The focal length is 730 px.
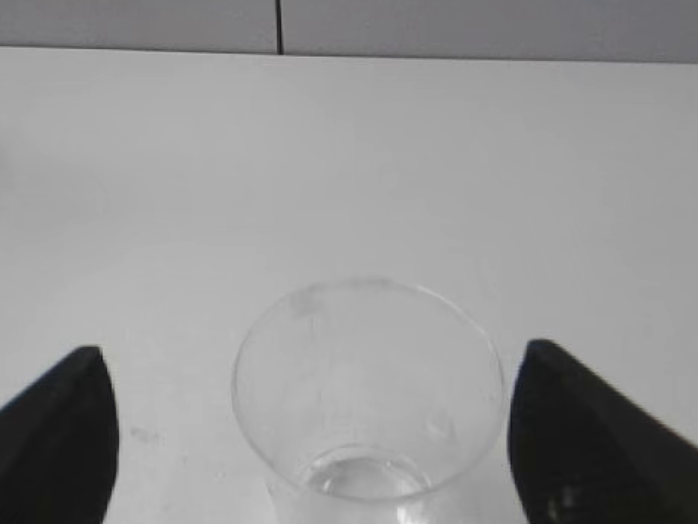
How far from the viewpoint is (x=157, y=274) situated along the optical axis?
13.34 inches

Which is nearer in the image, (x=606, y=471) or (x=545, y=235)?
(x=606, y=471)

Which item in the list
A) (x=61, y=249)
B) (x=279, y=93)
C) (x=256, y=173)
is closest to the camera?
(x=61, y=249)

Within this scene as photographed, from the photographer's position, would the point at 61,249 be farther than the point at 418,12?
No

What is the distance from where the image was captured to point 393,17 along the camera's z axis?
1.494ft

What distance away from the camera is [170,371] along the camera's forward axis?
11.82 inches

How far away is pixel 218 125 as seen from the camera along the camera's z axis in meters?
0.421

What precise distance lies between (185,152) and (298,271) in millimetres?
114

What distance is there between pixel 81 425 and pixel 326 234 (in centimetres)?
25.9

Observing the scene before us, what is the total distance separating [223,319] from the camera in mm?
320

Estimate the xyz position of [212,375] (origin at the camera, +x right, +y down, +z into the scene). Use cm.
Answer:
(-5.6, 4.7, 29.9)

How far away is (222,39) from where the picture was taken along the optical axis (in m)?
0.474

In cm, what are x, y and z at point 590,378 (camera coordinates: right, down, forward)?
(3.4, 1.7, 10.6)

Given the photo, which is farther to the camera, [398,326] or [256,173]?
[256,173]

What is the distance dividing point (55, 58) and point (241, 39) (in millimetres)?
122

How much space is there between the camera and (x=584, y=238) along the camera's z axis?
35.8cm

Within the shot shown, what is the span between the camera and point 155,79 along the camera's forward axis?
45.4 centimetres

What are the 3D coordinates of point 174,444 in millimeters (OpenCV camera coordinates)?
(-66, 69, 277)

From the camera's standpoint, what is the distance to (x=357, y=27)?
1.515ft

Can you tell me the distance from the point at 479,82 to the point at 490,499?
27.6 cm

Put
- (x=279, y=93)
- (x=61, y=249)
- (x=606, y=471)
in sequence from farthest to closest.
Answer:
(x=279, y=93)
(x=61, y=249)
(x=606, y=471)

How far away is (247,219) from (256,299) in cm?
5.4

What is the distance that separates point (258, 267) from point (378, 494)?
12.5 centimetres
